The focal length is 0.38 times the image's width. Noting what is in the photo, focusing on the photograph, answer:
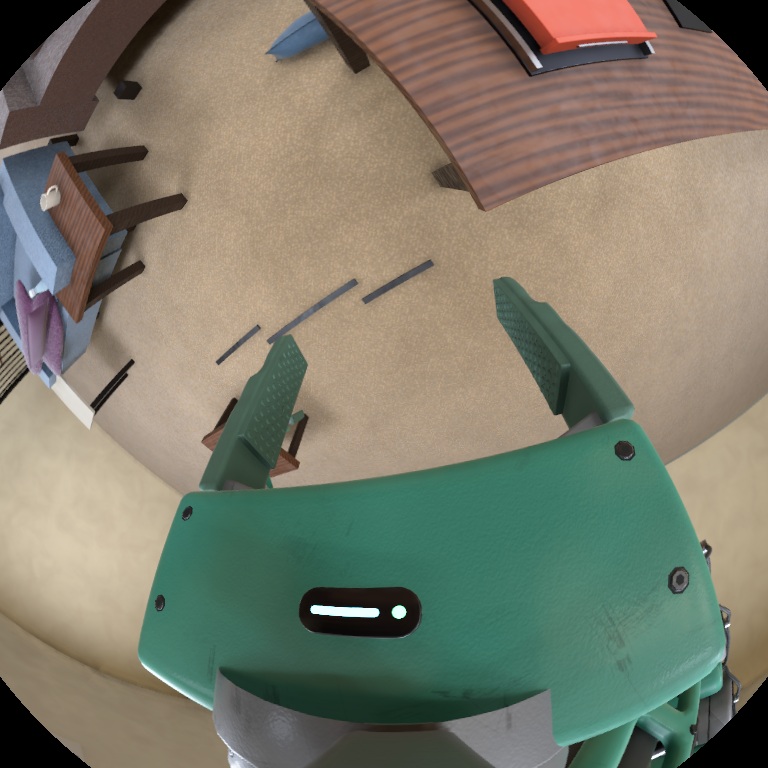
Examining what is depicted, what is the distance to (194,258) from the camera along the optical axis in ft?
3.84

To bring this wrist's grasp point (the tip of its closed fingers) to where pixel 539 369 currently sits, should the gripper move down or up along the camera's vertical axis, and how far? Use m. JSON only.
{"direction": "down", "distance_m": 0.025}

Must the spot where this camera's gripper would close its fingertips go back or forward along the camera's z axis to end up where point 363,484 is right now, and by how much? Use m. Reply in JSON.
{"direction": "back", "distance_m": 0.092}

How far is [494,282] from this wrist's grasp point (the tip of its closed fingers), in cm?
5.4

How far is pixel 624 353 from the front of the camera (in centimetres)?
132.3

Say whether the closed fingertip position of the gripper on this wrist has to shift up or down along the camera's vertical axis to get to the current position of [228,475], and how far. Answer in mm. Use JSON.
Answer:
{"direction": "down", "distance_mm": 61}

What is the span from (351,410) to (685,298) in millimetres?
2249

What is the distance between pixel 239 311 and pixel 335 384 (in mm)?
674

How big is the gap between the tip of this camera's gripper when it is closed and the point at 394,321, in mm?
1247

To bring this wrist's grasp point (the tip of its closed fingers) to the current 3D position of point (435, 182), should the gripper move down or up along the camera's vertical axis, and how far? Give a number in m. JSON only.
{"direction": "up", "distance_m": 0.758}

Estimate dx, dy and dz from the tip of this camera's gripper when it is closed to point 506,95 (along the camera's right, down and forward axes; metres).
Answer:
(0.169, -0.379, 0.096)

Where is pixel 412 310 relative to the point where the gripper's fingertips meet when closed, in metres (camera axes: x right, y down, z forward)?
(0.128, -0.311, 1.174)

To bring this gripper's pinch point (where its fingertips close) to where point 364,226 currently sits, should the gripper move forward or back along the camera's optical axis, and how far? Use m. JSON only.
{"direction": "forward", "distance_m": 0.937}

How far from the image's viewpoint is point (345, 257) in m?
1.17

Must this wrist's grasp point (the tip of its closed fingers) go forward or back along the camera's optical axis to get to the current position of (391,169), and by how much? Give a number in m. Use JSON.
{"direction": "forward", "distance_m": 0.775}

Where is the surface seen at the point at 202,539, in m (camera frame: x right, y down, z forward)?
(-0.040, 0.034, 0.049)

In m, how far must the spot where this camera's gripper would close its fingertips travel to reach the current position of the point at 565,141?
0.45

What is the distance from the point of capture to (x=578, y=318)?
123.8cm

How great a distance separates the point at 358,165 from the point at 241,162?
0.52 m

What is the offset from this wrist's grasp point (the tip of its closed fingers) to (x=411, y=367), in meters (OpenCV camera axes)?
(0.140, -0.057, 1.383)
